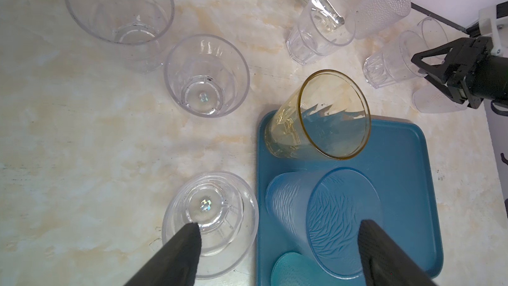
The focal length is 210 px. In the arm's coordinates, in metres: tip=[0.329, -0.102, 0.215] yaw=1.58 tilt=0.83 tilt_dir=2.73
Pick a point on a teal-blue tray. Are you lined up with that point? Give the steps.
Teal-blue tray: at (392, 160)
Spot straight below the gripper: (214, 198)
Gap right in the image ≈ 0.330 m
Gap up in the image ≈ 0.052 m
Image right, in the arm's axes = (cos(yaw), sin(yaw)) = (cos(1.58), sin(1.58)) = (-0.009, 1.000)
Image up, in the arm's axes = (-sin(yaw), cos(yaw)) = (-1.000, -0.009)
Move = gap right × image right + gap up × image up = 0.330 × (-0.009, 1.000) + 0.052 × (-1.000, -0.009) = (-0.055, 0.330) m
Target = tip + move = (0.329, -0.102) + (-0.055, 0.330) = (0.274, 0.228) m
Length of the move = √((-0.055)² + 0.330²) = 0.335 m
Lined up (within 0.02 m)? 0.335 ≥ 0.02, so no
